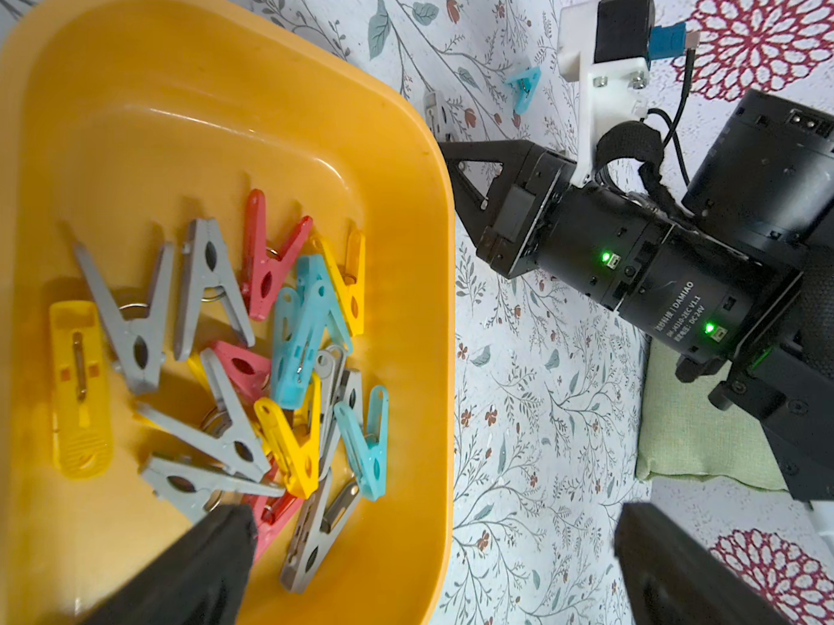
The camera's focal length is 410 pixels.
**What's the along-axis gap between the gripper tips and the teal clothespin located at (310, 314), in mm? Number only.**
110

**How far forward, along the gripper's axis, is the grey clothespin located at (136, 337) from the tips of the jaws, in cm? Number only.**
6.8

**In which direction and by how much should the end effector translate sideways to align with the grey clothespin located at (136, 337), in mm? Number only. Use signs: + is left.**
+116

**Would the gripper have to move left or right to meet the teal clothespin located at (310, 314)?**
left

